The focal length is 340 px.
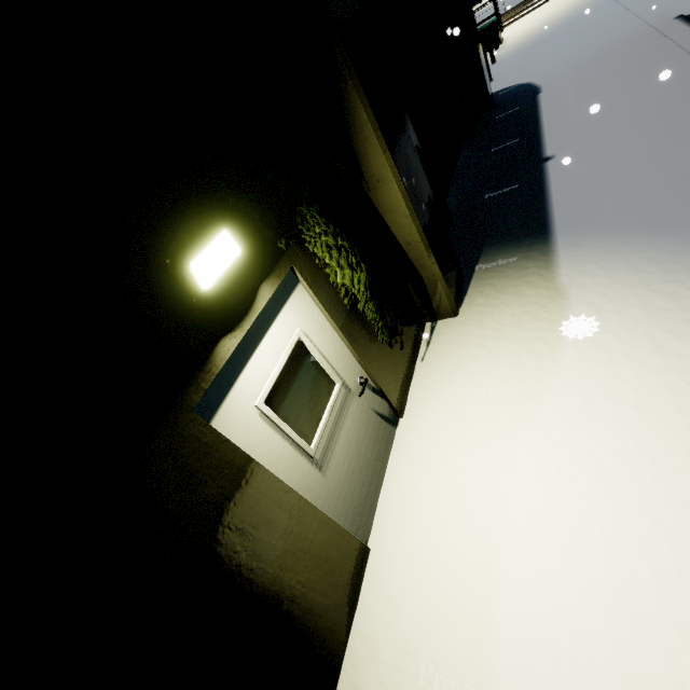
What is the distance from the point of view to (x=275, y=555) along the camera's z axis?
2.45 meters

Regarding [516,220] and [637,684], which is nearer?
[637,684]

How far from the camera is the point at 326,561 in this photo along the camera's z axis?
9.40 feet

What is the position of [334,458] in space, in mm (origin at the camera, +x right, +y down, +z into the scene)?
(-95, 1058, 3209)

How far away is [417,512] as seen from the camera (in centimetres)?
341

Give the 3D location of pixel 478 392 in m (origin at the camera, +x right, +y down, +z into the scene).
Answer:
(1.55, 0.56, 4.02)

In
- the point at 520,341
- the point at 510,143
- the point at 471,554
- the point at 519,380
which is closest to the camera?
the point at 471,554

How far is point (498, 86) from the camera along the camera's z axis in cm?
1270

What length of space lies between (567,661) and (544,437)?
5.44 feet

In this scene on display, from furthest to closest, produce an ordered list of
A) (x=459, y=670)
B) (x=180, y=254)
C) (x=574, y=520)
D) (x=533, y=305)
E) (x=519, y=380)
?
(x=533, y=305) → (x=519, y=380) → (x=574, y=520) → (x=459, y=670) → (x=180, y=254)

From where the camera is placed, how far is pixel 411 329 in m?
4.89

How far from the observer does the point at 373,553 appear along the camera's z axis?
11.0 feet

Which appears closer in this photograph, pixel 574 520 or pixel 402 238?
pixel 574 520

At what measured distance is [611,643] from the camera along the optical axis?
2.22 metres

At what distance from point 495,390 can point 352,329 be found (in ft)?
5.91

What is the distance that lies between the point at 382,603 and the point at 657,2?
18048mm

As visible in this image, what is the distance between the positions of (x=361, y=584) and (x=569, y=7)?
2424cm

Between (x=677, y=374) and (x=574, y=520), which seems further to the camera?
(x=677, y=374)

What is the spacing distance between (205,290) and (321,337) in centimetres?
134

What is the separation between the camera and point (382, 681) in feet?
8.73

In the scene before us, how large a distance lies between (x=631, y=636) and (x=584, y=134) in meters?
8.37

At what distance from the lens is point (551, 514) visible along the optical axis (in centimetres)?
286

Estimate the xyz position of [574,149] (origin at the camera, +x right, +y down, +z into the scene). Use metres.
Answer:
(4.52, -3.86, 6.81)
